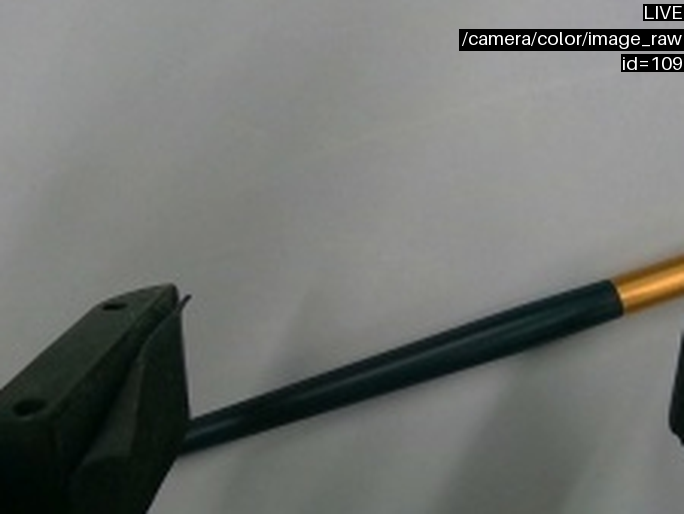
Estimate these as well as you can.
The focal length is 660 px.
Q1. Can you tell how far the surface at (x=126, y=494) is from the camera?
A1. ~75 millimetres

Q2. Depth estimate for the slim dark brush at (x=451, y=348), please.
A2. ~122 millimetres

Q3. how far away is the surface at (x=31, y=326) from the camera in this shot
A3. ~130 millimetres

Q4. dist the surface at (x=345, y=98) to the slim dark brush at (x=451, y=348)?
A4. ~52 millimetres

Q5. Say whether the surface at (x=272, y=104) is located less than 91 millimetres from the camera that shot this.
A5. No

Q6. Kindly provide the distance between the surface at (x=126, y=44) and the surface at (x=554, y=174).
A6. ~88 millimetres

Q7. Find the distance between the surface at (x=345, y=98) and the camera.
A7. ~131 millimetres

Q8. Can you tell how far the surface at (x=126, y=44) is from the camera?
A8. ~135 millimetres

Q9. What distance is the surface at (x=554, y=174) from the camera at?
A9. ~126 millimetres

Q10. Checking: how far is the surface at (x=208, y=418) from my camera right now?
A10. ~125 millimetres

